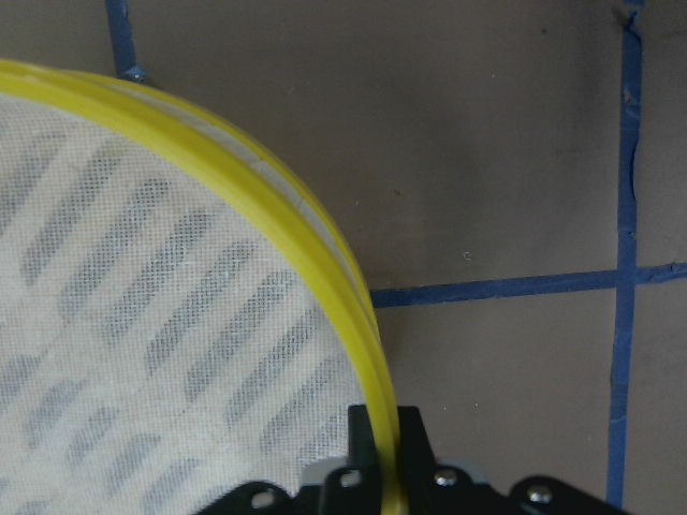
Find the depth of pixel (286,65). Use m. 0.237 m.
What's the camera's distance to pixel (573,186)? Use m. 0.252 m.
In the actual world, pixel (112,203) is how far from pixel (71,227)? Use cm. 1.5 cm.
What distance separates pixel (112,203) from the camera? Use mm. 147 mm.
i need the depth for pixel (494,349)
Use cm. 27.1 cm.
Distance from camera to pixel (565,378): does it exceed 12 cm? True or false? True.
